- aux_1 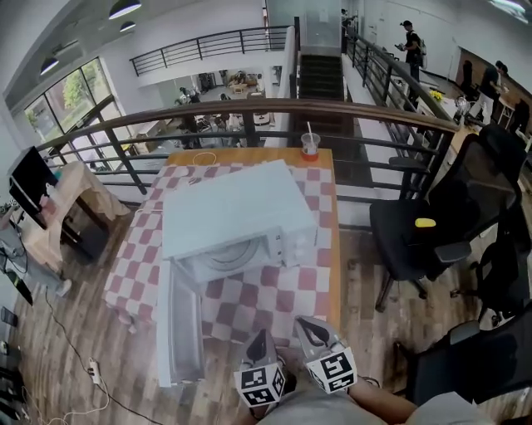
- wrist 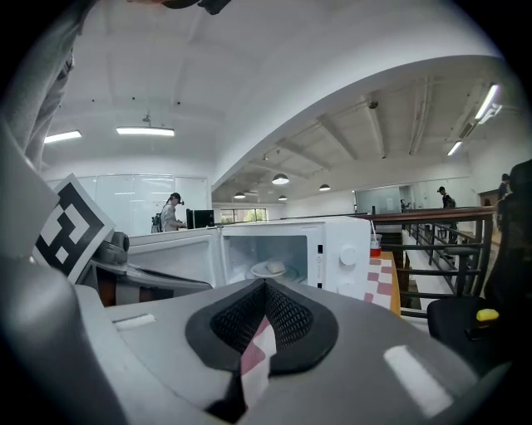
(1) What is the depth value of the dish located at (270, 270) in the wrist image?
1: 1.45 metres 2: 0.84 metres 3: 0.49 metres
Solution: 3
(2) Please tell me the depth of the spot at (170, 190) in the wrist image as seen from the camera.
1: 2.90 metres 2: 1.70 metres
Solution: 1
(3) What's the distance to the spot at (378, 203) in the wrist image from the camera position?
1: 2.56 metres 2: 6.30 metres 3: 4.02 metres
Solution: 3
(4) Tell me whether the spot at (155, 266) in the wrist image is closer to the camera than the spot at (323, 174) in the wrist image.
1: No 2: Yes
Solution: 2
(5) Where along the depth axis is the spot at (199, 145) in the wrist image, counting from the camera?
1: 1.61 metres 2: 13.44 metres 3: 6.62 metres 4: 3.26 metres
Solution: 4
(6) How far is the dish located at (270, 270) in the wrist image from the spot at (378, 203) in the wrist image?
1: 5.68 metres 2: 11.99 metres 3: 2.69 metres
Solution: 1
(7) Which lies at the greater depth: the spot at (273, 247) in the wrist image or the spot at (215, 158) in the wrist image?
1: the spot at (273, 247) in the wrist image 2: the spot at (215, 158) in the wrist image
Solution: 2
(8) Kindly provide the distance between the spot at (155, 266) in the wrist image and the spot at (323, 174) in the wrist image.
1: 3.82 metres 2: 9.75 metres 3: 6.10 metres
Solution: 3
